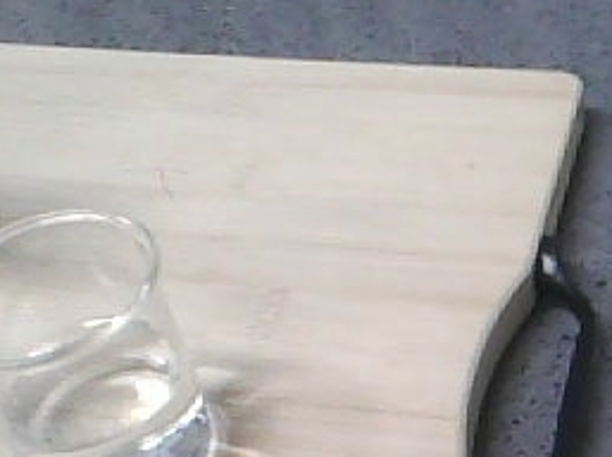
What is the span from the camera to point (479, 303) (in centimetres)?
31.6

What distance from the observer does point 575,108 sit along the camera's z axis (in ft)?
1.24

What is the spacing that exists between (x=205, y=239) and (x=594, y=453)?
0.14 meters

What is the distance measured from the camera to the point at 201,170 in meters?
0.39

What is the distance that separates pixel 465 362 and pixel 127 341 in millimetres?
90

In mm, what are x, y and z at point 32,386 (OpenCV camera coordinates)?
(-56, 33, 254)

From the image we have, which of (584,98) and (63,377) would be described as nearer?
(63,377)

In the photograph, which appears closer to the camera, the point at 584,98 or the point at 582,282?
the point at 582,282

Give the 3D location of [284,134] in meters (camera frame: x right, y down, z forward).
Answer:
(-0.007, -0.031, 0.397)

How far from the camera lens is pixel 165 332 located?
0.881ft

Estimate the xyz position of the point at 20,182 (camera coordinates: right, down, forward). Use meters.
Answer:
(-0.092, -0.015, 0.405)

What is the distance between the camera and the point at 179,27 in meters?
0.50

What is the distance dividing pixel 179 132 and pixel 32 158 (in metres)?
0.05

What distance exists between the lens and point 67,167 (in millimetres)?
407

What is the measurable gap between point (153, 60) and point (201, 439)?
19.9 centimetres

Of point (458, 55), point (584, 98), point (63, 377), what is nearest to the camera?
point (63, 377)

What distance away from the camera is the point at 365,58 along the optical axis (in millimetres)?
458

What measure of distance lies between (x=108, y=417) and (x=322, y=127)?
160 millimetres

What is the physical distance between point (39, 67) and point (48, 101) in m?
0.02

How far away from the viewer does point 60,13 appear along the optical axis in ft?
1.73

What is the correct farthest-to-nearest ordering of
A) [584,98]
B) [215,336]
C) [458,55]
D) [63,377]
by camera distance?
[458,55] → [584,98] → [215,336] → [63,377]

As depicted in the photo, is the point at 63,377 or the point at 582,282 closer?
the point at 63,377

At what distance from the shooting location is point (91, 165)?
40.4 centimetres
